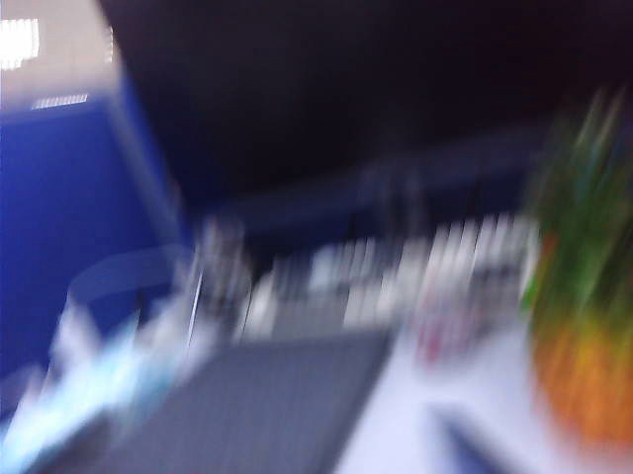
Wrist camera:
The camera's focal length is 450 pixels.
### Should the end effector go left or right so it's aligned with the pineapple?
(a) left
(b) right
(b) right

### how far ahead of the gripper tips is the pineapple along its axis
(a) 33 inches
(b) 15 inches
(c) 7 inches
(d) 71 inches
(c) 7 inches

